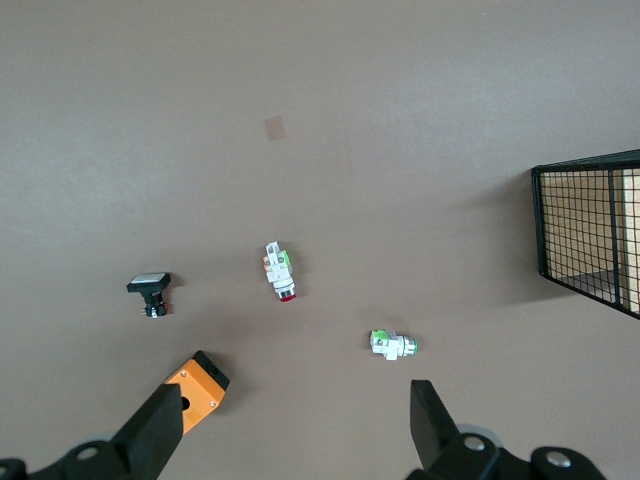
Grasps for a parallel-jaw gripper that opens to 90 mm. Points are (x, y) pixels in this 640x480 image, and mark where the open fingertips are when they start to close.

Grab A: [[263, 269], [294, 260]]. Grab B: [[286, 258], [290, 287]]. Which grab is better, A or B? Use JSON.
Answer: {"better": "A", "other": "too_narrow"}

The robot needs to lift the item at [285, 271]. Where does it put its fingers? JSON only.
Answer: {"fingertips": [[263, 275], [298, 264]]}

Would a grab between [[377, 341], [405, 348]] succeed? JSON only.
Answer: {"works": false, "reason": "too_narrow"}

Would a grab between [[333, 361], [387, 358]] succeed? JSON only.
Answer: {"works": false, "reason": "finger_hits_object"}

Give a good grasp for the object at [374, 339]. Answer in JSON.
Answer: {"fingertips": [[386, 364], [399, 318]]}

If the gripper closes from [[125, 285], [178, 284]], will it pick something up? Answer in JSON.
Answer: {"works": true}

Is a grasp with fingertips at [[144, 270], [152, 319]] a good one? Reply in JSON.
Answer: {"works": true}

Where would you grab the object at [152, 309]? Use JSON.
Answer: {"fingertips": [[134, 269], [171, 318]]}

